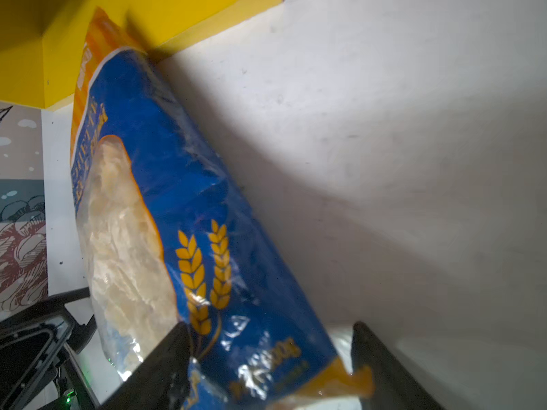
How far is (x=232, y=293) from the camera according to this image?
0.088 metres

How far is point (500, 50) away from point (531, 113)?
0.019 metres

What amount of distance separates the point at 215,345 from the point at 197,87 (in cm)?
13.6

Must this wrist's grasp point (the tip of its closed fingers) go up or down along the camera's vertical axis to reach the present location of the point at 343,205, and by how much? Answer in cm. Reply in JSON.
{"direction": "up", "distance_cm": 5.0}

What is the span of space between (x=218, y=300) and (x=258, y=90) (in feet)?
0.310

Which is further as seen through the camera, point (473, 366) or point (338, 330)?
point (338, 330)

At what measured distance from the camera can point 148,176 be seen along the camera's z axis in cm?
11.1

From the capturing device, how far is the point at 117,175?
0.121 meters

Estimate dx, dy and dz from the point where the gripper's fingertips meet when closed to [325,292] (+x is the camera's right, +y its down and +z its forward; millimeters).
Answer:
(24, -12, 11)

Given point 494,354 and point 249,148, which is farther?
point 249,148

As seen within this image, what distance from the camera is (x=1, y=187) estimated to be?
0.472 metres

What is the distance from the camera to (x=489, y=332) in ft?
0.243

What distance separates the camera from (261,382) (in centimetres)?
8.0

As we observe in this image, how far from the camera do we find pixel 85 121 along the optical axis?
0.152 metres

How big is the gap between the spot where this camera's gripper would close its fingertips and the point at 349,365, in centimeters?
3.8

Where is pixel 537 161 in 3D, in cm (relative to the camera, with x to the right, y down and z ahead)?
(7.4, -1.1, 6.5)

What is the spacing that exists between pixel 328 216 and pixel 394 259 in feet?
0.097

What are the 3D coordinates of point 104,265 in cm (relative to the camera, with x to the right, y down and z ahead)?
(-9.4, 3.1, 12.7)

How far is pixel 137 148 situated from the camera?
117 millimetres

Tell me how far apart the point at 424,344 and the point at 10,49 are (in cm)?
58.2

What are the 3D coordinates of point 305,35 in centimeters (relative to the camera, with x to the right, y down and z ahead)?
(1.4, -7.0, 10.1)

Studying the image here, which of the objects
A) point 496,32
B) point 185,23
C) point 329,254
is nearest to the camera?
point 496,32

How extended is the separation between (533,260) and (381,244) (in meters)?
0.040

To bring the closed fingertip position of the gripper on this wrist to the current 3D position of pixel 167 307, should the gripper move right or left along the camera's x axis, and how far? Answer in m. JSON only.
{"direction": "left", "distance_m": 0.045}

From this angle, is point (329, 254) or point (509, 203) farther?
point (329, 254)

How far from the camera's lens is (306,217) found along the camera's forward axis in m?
0.108

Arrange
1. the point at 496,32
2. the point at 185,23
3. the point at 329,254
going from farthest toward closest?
the point at 185,23
the point at 329,254
the point at 496,32
